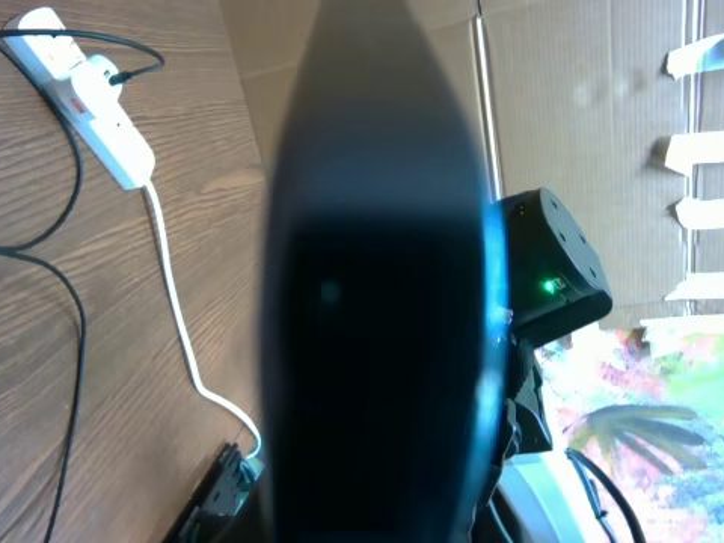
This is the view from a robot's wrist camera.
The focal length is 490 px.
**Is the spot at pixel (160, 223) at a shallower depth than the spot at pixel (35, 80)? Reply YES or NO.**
NO

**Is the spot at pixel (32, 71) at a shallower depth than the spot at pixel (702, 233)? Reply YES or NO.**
YES

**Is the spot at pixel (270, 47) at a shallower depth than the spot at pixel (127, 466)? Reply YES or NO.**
NO

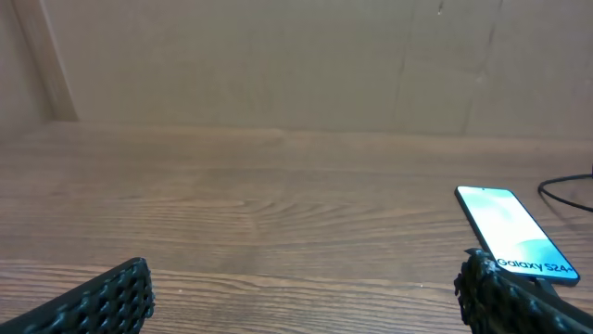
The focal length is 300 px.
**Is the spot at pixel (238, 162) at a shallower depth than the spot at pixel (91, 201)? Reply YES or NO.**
NO

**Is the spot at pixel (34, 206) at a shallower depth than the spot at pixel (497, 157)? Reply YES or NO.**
YES

